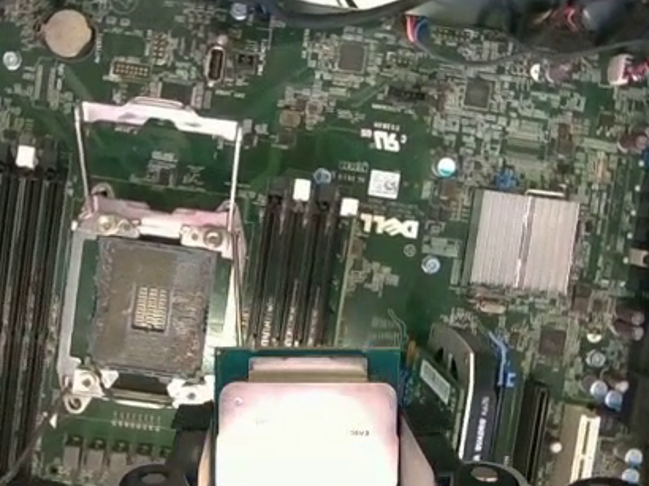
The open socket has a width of seventy-seven millimetres.
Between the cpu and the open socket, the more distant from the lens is the open socket.
